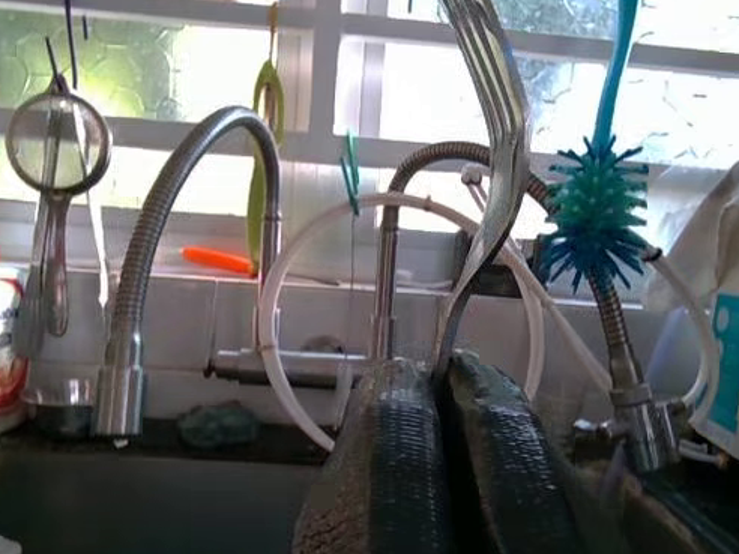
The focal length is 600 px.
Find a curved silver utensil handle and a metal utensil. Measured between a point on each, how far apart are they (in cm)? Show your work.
Curved silver utensil handle: at (54, 273), depth ≈ 49.7 cm
Metal utensil: at (57, 137), depth ≈ 48.4 cm
Gap across the image ≈ 11.1 cm
Depth gap = 49.7 − 48.4 = 1.3 cm
Distance = √(gap across the image² + depth gap²) = √(11.1² + 1.3²) = 11.2 cm
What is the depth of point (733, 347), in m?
0.450
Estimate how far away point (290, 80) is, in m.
0.522
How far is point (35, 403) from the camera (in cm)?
48.7
